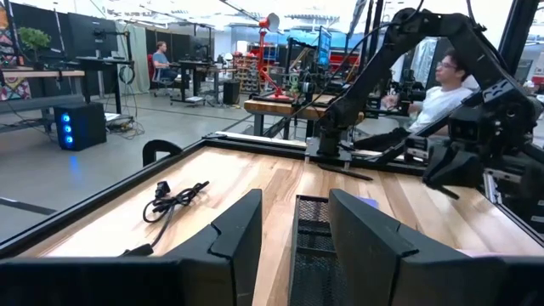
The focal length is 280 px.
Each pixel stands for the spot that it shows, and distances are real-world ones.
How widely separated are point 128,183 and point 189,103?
17.867 feet

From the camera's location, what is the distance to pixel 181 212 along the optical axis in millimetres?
473

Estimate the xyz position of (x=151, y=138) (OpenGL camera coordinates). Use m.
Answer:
(-1.535, 0.216, -3.452)

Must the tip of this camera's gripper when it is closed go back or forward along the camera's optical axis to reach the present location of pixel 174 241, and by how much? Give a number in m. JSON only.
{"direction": "forward", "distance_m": 0.287}

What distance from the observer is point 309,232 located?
44.1cm

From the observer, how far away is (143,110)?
4.920 metres

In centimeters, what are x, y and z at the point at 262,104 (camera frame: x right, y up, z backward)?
(-7.5, 33.1, -178.5)

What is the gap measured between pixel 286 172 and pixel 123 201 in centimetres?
36.2

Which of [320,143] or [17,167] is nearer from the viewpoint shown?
[320,143]

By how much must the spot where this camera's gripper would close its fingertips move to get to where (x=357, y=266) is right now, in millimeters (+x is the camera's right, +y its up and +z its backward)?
(14, -13, 29)

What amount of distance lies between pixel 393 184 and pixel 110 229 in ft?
1.901

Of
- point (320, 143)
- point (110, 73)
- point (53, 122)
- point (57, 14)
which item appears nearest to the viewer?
point (320, 143)

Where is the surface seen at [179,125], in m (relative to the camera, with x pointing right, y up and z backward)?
(-1.410, 0.449, -4.125)

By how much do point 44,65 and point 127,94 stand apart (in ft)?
5.936

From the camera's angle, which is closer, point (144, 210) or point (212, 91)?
point (144, 210)

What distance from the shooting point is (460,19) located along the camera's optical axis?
499mm

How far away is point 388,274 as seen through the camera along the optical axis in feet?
0.208

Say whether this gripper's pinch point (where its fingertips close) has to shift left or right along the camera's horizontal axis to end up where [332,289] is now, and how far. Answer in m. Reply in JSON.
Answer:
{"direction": "right", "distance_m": 0.061}

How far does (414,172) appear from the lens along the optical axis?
2.365ft

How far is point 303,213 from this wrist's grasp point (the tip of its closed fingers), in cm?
35.9

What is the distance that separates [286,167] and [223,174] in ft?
0.545

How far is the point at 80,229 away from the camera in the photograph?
0.404 metres

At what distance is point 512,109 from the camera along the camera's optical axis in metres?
0.405

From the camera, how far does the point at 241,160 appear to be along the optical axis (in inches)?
29.32

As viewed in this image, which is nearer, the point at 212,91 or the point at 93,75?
the point at 93,75

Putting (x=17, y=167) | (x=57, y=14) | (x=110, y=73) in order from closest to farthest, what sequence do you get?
(x=17, y=167) < (x=57, y=14) < (x=110, y=73)

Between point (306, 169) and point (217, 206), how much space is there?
287mm
